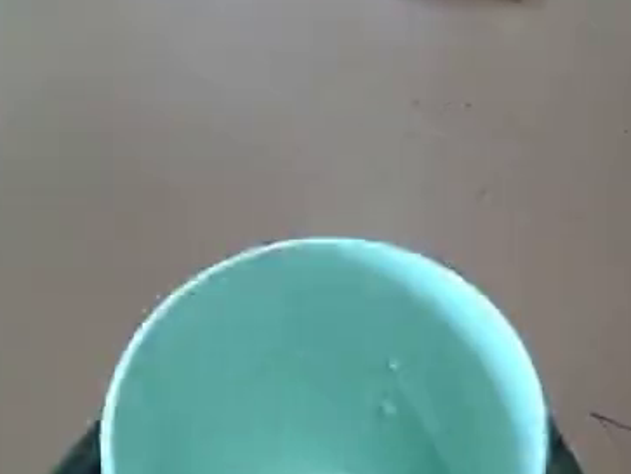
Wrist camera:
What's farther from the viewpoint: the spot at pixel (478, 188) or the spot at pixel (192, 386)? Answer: The spot at pixel (478, 188).
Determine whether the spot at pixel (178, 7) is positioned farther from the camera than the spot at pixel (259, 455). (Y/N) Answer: Y.
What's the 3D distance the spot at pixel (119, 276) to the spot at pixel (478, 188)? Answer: About 6in.
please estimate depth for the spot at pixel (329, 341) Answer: About 6in.
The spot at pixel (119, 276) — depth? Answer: About 10in.
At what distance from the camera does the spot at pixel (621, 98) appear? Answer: About 14in.
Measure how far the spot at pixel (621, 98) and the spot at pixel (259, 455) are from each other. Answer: About 12in.
